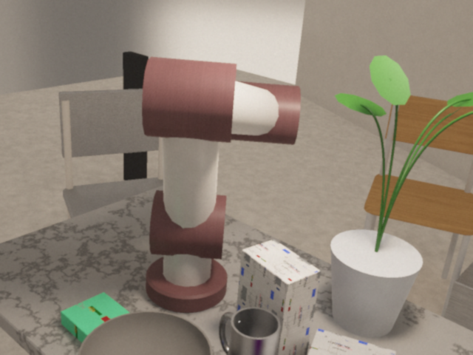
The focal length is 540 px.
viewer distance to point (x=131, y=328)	82.1 cm
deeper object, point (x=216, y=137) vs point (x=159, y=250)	Point (x=159, y=250)
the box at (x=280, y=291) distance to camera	75.1 cm
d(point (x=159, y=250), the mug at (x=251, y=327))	21.0 cm
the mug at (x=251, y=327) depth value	77.3 cm
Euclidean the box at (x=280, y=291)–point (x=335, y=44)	457.3 cm
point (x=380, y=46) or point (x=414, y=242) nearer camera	Point (x=414, y=242)
